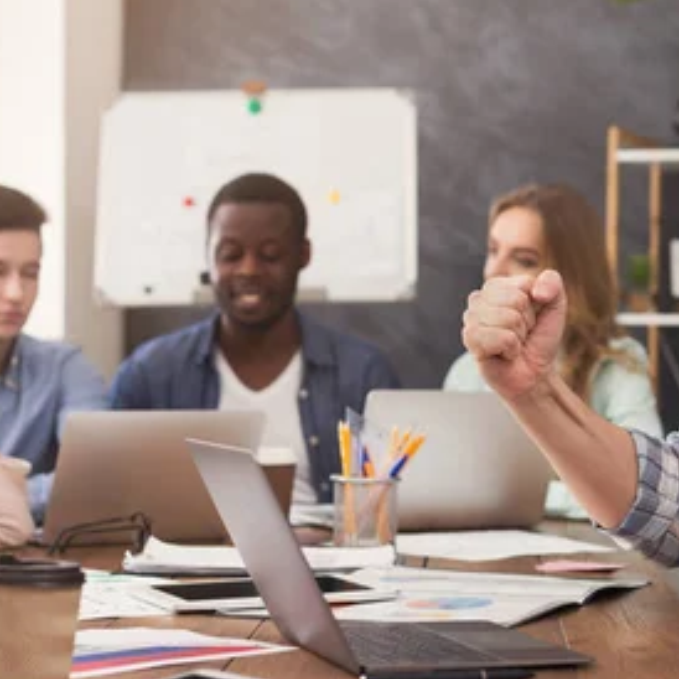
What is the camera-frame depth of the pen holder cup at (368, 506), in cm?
213.5
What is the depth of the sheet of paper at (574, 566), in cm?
204.5
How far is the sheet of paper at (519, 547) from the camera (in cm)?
230.0
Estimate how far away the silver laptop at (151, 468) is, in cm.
233.6
